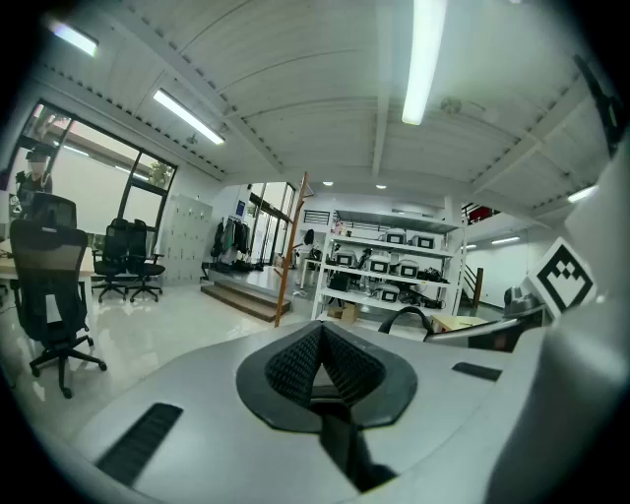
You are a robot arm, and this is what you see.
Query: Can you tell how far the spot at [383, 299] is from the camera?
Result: approx. 1.937 m
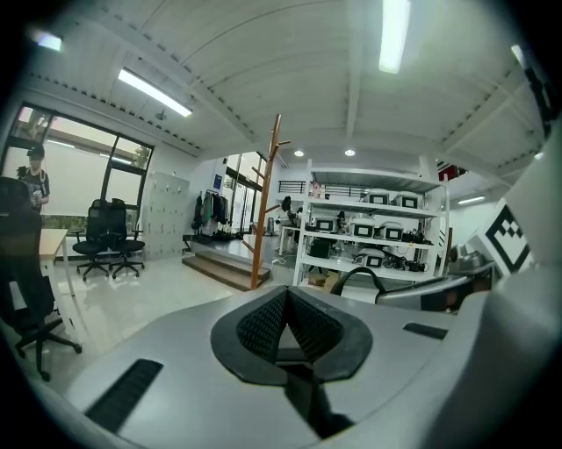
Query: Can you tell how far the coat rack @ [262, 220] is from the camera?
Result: approx. 0.649 m
